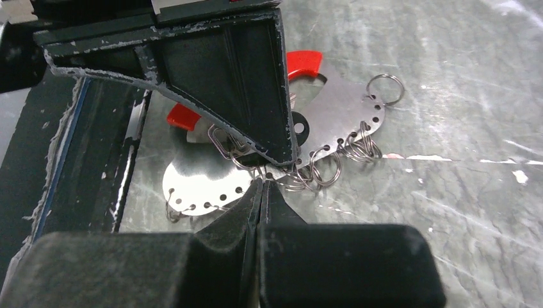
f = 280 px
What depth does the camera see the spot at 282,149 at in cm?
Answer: Around 15.6 cm.
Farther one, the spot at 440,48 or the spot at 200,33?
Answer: the spot at 440,48
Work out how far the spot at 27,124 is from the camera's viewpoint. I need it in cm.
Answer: Maybe 23.4 cm.
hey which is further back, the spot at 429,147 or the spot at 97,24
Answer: The spot at 429,147 is further away.
